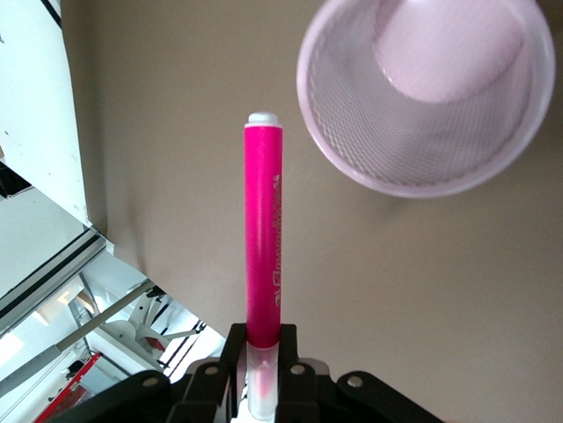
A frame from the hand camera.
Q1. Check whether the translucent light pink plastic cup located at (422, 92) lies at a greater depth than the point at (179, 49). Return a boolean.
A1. false

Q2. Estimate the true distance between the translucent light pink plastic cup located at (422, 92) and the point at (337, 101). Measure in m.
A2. approx 0.066 metres

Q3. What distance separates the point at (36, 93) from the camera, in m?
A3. That's 0.437 metres.

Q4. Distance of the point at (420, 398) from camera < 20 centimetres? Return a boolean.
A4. false

